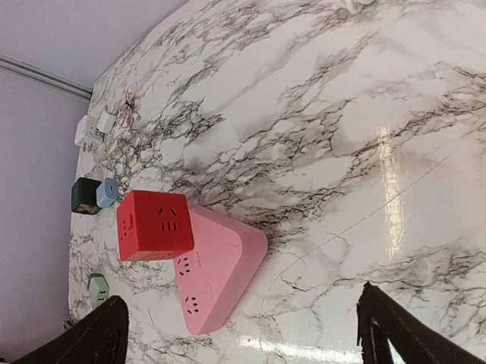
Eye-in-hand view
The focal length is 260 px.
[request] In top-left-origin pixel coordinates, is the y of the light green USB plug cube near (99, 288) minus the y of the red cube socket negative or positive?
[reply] positive
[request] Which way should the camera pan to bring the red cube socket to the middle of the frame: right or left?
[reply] left
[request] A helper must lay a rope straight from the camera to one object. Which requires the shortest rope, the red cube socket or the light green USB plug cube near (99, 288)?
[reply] the red cube socket
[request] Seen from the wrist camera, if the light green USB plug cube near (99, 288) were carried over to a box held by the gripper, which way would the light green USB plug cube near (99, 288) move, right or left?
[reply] right
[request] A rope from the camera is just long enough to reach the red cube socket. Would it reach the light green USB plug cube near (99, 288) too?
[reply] no
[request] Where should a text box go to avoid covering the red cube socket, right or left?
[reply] right
